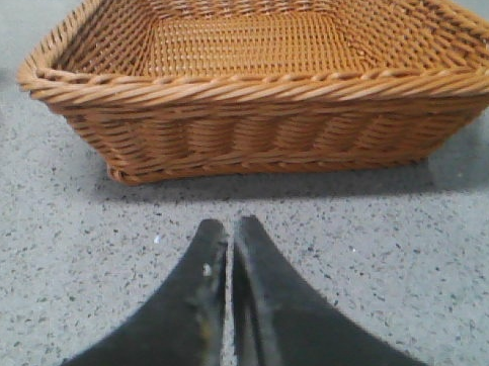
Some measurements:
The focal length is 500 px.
Compute the distance along the gripper's forward axis from the finger tips to the brown wicker basket seen at (305, 60). In inches, please.
Approx. 11.1 inches
Please say if the brown wicker basket seen at (305, 60) is on the left or right of the tool.
Right
